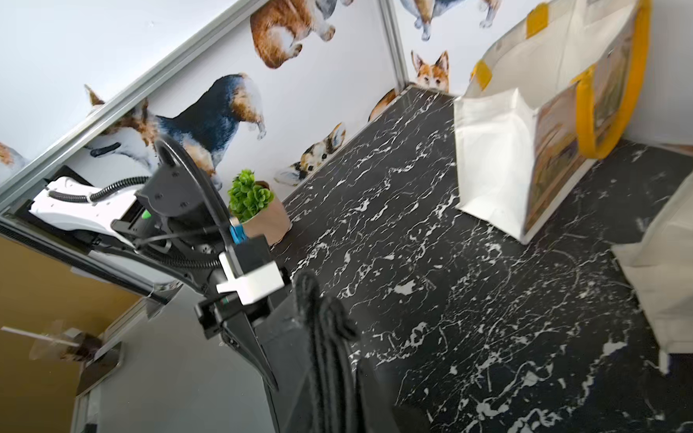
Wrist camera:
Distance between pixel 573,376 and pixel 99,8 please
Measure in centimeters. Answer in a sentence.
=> The 3D distance between pixel 573,376 and pixel 99,8 comes to 96.1 cm.
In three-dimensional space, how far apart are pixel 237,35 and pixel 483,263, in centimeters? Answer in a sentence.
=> The distance from pixel 237,35 to pixel 483,263 is 71.6 cm.
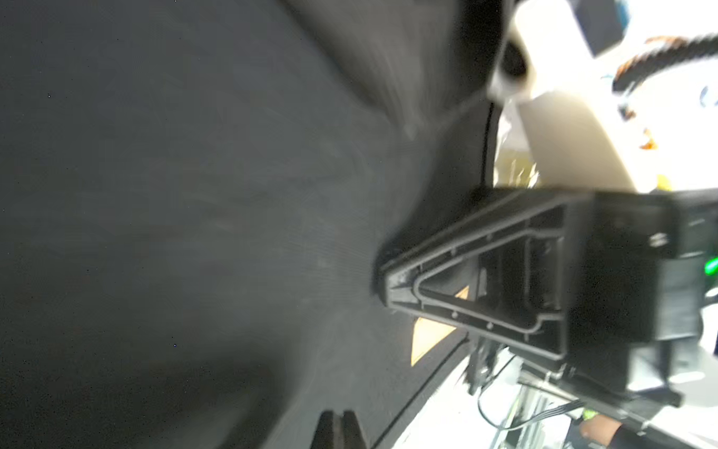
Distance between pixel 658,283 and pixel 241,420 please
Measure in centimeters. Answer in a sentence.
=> The 3D distance between pixel 658,283 and pixel 241,420 comes to 14.1 cm.
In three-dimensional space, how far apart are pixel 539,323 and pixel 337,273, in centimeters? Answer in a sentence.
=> The distance from pixel 539,323 to pixel 337,273 is 8.3 cm.
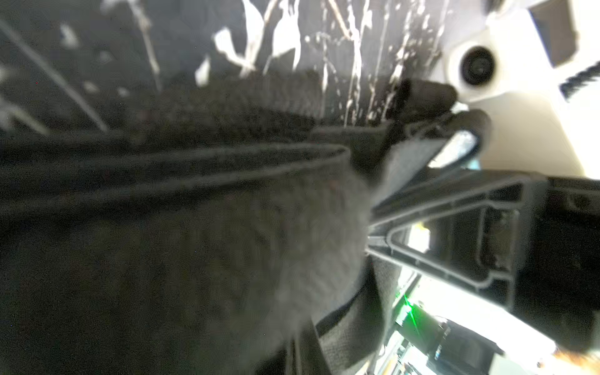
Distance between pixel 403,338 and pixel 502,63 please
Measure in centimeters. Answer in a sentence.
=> The 3D distance between pixel 403,338 and pixel 502,63 comes to 43.8 cm.
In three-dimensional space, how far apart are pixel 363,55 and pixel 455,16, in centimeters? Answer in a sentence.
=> The distance from pixel 363,55 to pixel 455,16 is 8.1 cm.
